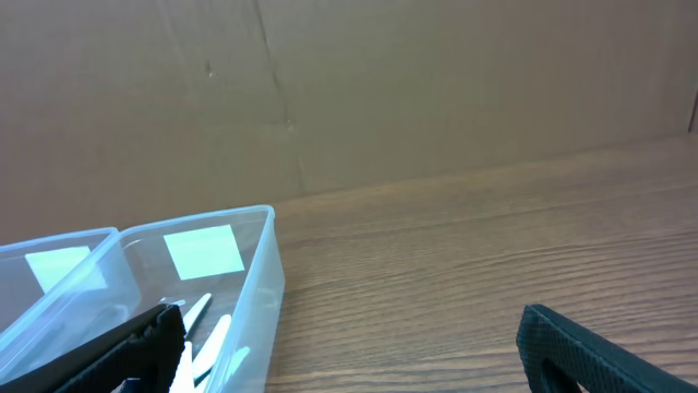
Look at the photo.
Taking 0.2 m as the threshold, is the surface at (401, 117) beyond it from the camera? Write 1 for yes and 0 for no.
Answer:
1
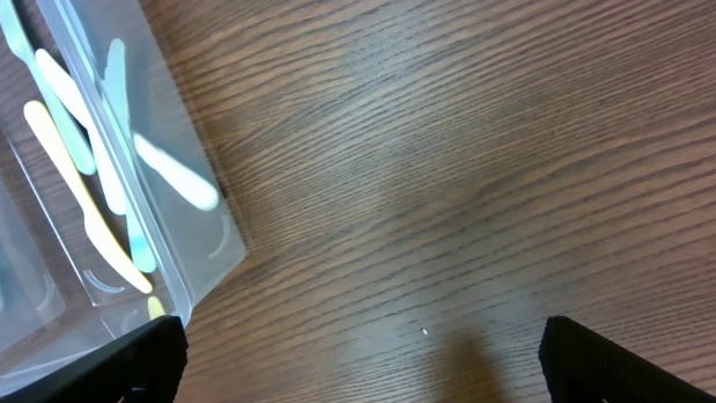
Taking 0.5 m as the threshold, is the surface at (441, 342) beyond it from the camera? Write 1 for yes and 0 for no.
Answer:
0
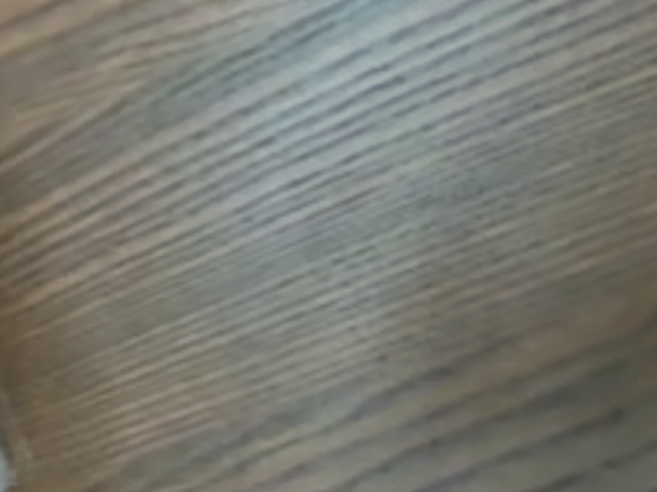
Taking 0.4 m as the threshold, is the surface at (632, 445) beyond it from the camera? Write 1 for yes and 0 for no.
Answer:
0
